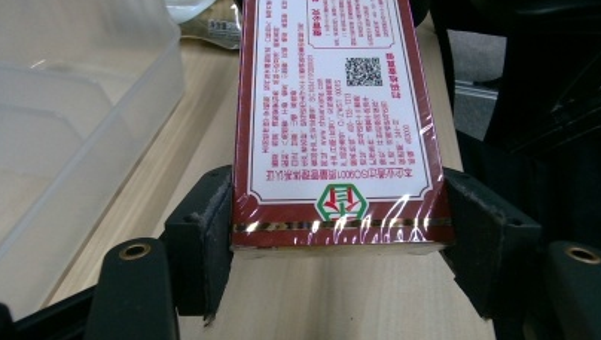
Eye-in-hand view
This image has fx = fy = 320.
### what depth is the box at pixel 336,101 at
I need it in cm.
Looks like 9.6 centimetres.

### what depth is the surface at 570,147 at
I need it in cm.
Looks like 29.2 centimetres.

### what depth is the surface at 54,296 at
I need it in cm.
Looks like 15.9 centimetres.

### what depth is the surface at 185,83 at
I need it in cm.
Looks like 25.6 centimetres.

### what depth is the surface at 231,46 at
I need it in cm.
Looks like 29.5 centimetres.

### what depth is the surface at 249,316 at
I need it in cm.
Looks like 15.7 centimetres.

